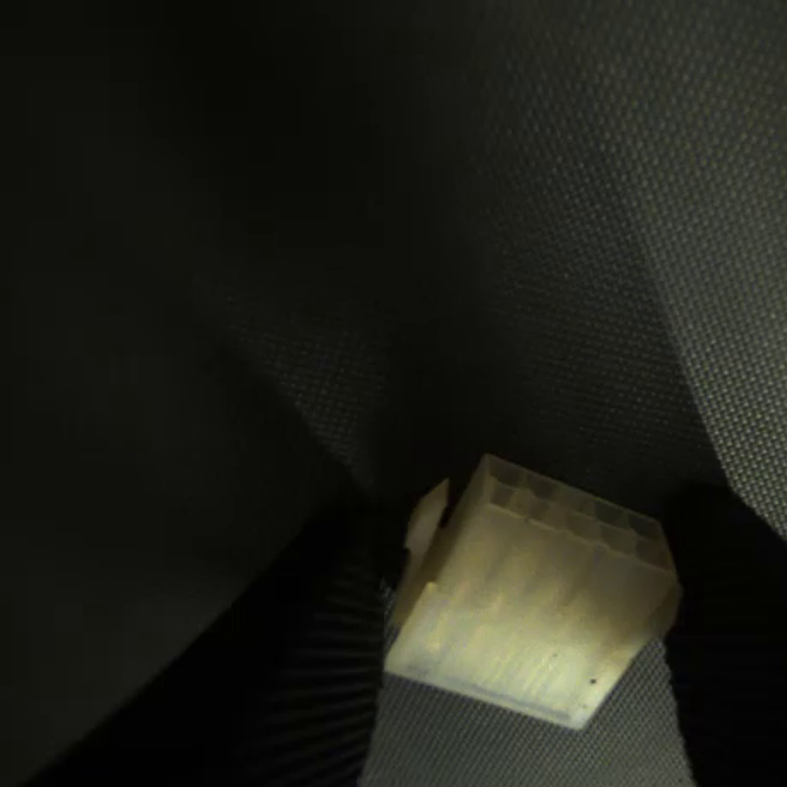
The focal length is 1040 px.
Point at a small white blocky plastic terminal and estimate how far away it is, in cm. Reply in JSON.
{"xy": [530, 600], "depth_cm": 11.2}
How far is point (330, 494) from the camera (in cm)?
12.0
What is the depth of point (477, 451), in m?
0.120
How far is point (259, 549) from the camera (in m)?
0.122
